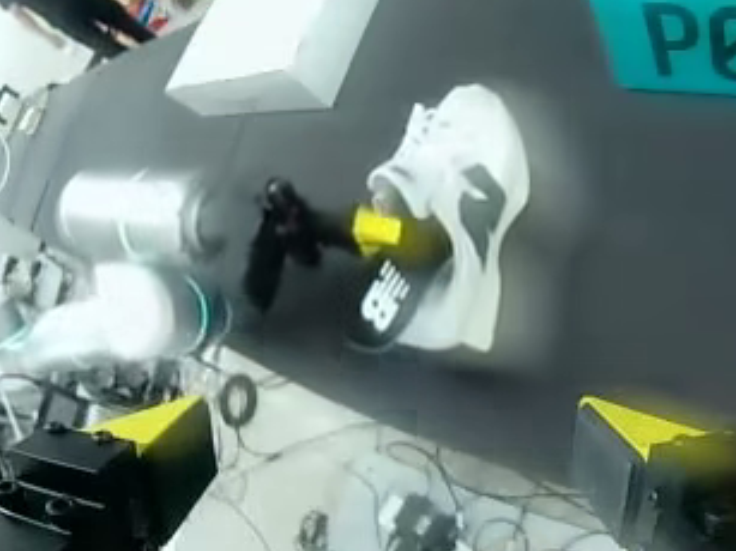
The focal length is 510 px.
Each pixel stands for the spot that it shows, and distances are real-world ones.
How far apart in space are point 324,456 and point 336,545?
291mm

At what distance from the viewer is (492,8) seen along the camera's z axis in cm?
58.7

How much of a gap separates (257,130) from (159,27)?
11.488 feet

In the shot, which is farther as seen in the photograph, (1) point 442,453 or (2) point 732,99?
(1) point 442,453

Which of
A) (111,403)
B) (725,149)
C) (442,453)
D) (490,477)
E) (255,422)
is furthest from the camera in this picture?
(111,403)

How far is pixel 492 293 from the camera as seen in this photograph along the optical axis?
1.527ft

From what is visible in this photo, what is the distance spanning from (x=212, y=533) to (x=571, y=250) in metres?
1.761

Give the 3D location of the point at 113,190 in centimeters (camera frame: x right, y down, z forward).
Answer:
(-27.1, -8.4, 48.4)

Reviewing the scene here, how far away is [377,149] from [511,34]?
227 mm

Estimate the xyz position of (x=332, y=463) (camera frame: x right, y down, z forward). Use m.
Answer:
(-0.114, 0.570, 1.460)

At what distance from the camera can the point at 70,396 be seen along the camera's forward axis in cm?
179.4

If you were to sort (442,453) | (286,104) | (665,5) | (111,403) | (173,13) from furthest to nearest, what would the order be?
(173,13)
(111,403)
(442,453)
(286,104)
(665,5)

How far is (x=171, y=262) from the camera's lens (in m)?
0.498

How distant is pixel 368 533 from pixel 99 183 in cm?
111.2

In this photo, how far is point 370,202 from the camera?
0.617 meters

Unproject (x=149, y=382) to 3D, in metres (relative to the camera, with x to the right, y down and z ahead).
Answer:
(-0.949, 0.478, 2.035)

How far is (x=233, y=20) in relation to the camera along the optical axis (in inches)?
31.16

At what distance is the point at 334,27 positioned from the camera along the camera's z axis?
674 mm

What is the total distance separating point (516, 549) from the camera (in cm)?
97.7

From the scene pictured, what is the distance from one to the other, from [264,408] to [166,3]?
3.531 m

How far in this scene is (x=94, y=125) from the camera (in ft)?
4.596

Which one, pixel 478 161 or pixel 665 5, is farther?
pixel 478 161
